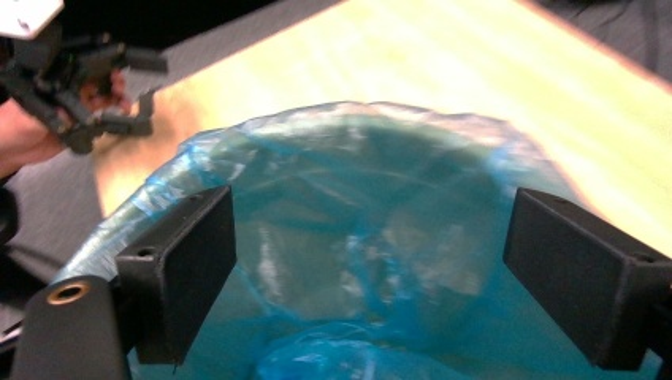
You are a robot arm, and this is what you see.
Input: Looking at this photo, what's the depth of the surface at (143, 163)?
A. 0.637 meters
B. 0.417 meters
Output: B.
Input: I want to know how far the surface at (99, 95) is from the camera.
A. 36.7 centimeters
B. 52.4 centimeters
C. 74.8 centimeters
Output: A.
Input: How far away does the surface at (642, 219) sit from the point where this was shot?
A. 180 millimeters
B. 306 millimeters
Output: B.
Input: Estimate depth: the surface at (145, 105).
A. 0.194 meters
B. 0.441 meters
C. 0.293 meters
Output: B.
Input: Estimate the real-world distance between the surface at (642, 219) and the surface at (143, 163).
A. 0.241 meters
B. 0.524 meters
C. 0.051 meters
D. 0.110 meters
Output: B.
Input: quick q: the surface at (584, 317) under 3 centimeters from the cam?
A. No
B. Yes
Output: A.
